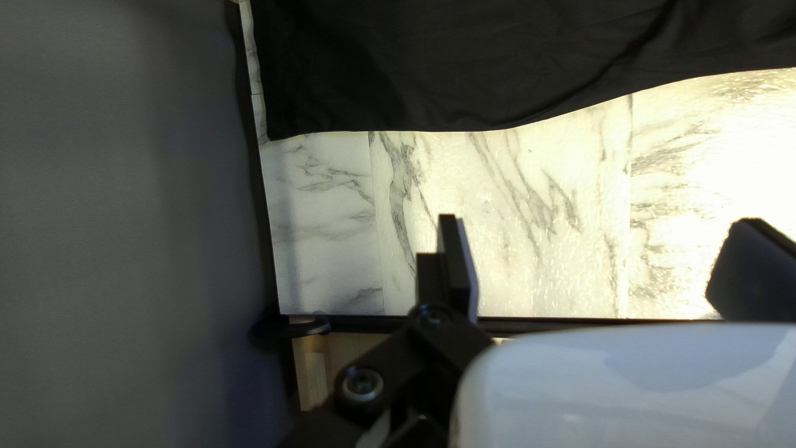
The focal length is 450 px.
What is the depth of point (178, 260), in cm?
50.2
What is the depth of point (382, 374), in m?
0.094
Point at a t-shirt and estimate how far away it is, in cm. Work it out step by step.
Pixel: (398, 75)
Opposite edges: (261, 69), (756, 69)
Size in pixels = 756 - 261 = 495 px
Physical size ≈ 56.1 cm
Distance from the camera = focal length * physical size / size in pixels = 450 * 56.1 / 495 = 51.0 cm
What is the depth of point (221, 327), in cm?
57.1
